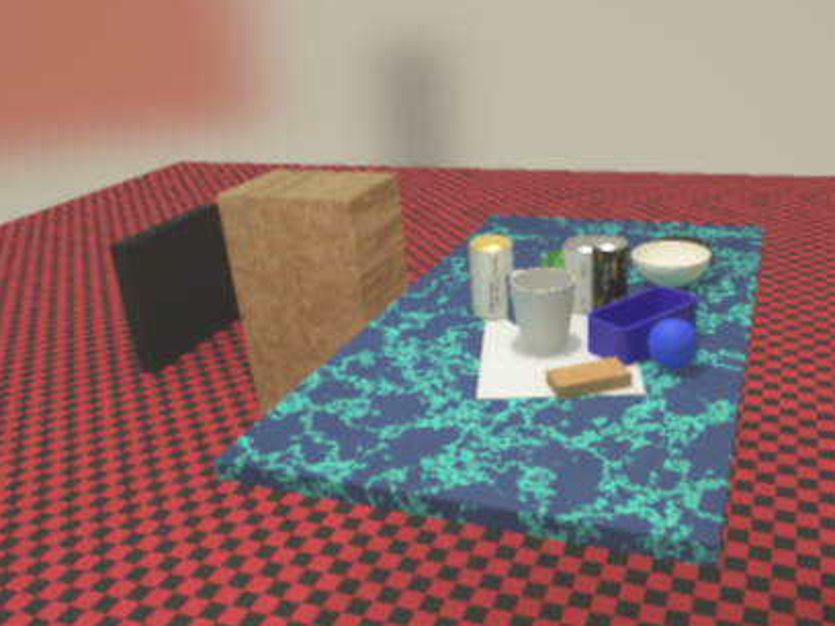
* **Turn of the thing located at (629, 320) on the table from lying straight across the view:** 33 deg
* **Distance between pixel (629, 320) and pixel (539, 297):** 171 millimetres
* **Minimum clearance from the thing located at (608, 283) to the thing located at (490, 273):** 128 millimetres
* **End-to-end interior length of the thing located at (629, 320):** 152 millimetres
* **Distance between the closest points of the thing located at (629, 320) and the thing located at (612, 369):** 12 millimetres
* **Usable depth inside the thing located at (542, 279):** 101 millimetres
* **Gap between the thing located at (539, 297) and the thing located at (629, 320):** 22 millimetres
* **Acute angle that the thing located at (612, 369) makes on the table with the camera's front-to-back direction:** 82 deg
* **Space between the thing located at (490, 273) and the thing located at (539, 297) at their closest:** 70 millimetres
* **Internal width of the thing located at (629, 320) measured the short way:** 70 millimetres
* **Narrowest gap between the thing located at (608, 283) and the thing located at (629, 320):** 10 millimetres
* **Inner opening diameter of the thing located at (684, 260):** 121 millimetres
